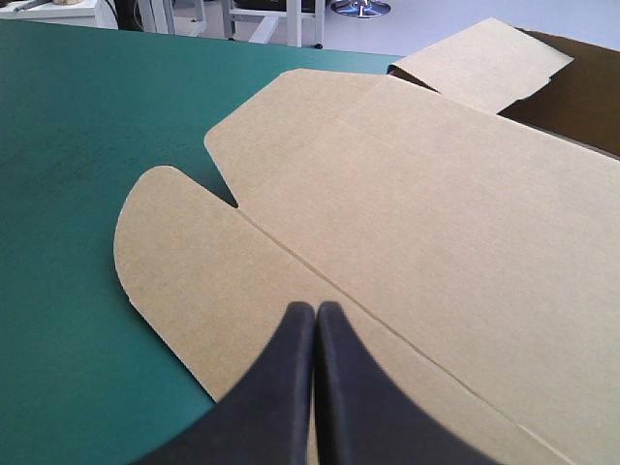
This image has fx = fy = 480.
Report the depth value at the spot at 115,108. 55.6 centimetres
Calculate the distance from the spot at 27,194 to the spot at 115,108. 16.8 centimetres
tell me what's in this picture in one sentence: a dark two-fingered gripper is over a flat piece of brown cardboard with flaps, lying on a dark green surface.
Distance from camera: which is greater, the spot seen at 407,223 or the spot at 374,26? the spot at 374,26
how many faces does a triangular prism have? a triangular prism has five faces.
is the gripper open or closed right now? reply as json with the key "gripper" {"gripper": "closed"}
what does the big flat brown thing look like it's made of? it looks like it's made of cardboard.
Please give distance of the spot at 374,26 from the spot seen at 407,223. 261.5 centimetres
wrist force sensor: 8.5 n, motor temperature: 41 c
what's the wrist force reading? 8.5 n
